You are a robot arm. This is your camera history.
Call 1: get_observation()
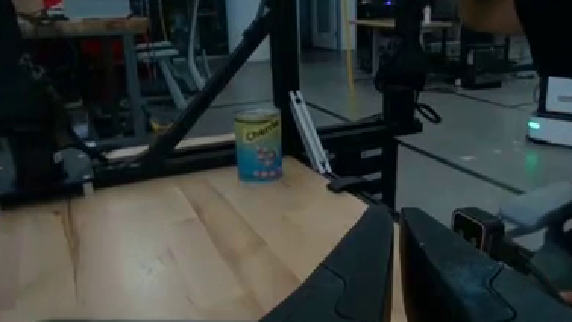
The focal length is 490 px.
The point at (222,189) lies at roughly 70.4 cm from the camera.
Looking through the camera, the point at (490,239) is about 42.9 cm away.
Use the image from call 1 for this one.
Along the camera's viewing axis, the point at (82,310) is 45.1 cm out.
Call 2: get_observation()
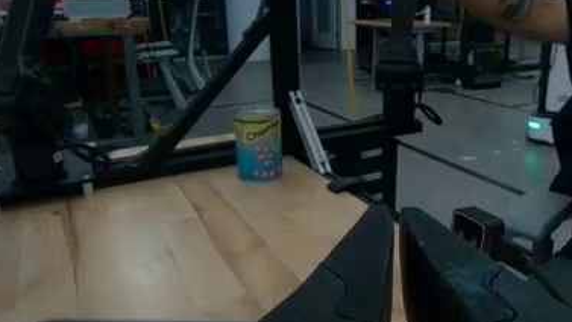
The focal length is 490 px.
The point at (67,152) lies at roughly 78.8 cm from the camera.
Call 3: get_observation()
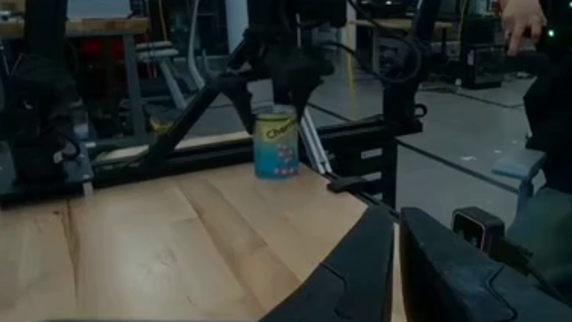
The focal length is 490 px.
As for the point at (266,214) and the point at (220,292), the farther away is the point at (266,214).
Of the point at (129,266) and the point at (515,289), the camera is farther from the point at (129,266).
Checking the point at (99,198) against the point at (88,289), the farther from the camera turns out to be the point at (99,198).
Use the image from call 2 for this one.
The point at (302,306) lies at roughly 6.4 cm from the camera.
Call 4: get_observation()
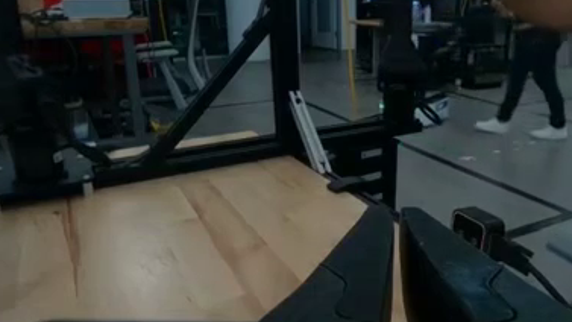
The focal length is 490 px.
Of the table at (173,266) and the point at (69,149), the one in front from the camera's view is the table at (173,266).
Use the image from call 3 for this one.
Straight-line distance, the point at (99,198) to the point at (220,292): 31.0 cm.
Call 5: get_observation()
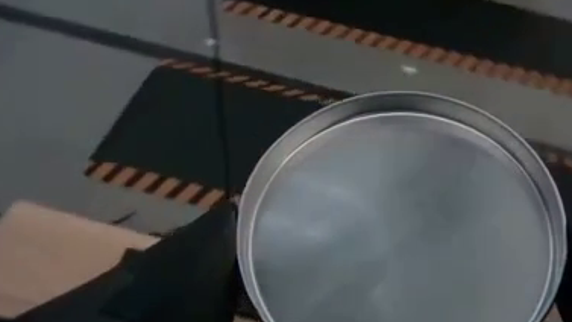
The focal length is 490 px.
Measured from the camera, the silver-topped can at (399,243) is 9.9 cm away.
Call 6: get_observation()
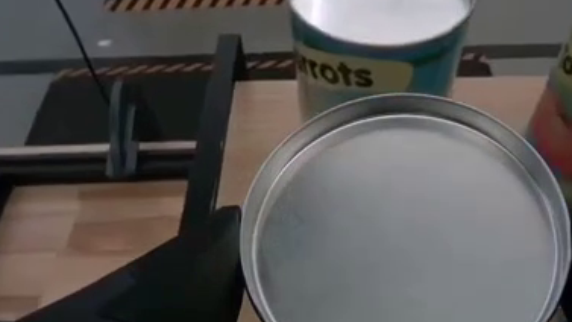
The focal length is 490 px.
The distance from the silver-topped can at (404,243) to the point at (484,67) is 170.4 cm.
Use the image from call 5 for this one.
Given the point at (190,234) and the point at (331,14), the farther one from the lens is the point at (331,14).
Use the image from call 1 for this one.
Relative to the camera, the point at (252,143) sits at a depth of 70.3 cm.
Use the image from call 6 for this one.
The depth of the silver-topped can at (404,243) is 9.9 cm.
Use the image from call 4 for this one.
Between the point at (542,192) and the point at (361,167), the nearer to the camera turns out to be the point at (361,167).
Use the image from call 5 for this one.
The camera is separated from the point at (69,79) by 170.8 cm.
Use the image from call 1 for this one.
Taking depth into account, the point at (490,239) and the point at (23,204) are 59.0 cm apart.
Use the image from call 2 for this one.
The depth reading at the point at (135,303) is 45.6 cm.
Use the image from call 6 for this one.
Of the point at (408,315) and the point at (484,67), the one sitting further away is the point at (484,67).
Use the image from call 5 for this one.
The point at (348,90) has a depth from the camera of 168.9 cm.
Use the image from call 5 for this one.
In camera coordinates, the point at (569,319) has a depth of 8.8 cm.
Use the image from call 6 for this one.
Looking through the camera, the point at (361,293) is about 9.6 cm away.
